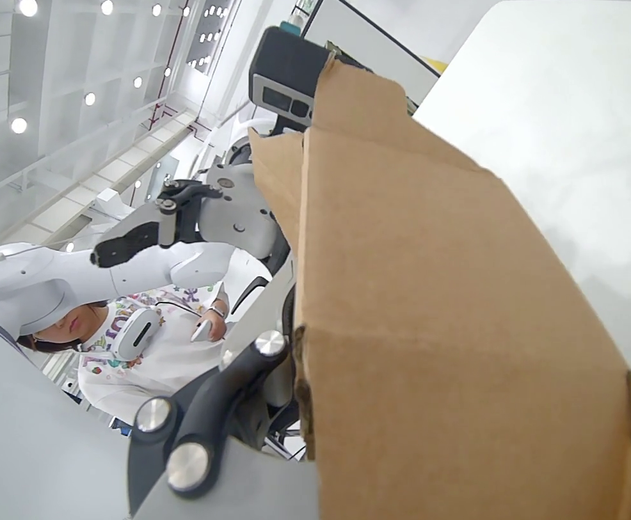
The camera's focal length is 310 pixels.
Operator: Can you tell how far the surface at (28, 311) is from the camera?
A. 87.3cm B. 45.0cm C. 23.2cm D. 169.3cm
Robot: B
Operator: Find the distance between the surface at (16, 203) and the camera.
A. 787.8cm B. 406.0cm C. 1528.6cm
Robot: B
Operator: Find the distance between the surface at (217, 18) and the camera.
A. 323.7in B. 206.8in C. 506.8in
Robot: B
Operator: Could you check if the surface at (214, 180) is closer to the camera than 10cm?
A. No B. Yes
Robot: A
